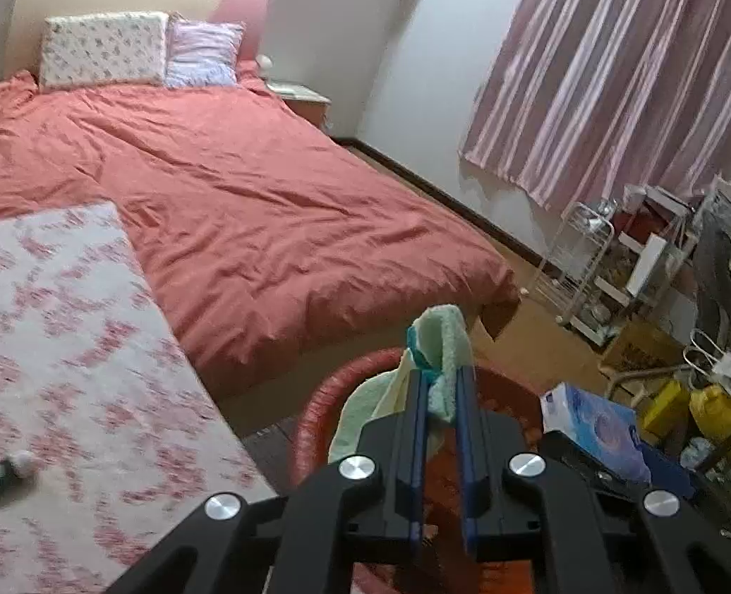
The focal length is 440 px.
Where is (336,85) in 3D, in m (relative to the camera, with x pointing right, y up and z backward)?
(-0.243, 1.451, -2.757)

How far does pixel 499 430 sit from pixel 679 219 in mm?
1831

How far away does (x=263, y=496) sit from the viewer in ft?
0.777

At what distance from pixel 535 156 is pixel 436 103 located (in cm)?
83.1

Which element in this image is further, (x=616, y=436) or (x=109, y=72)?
(x=109, y=72)

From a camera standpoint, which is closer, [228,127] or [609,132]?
[228,127]

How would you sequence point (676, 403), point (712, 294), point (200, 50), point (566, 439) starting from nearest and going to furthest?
point (566, 439) → point (712, 294) → point (676, 403) → point (200, 50)

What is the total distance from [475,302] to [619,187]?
4.200 ft

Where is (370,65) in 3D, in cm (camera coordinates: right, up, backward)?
(-1.7, 165.2, -282.3)

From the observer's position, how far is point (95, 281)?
13.13 inches

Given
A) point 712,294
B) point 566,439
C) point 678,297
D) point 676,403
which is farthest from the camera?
point 678,297

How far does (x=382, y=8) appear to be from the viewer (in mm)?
2530

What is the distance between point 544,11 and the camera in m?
1.900

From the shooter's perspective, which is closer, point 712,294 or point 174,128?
point 712,294

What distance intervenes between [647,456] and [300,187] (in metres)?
1.150

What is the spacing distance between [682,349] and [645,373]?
19.3 cm

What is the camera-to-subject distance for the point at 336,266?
0.918 meters

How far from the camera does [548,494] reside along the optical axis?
0.213 feet

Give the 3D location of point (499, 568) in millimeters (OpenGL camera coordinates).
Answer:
(134, -305, -398)

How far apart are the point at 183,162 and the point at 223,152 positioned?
0.177 m

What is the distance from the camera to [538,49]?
1.997 meters

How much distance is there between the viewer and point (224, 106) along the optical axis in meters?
1.684

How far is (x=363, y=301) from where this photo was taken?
878mm
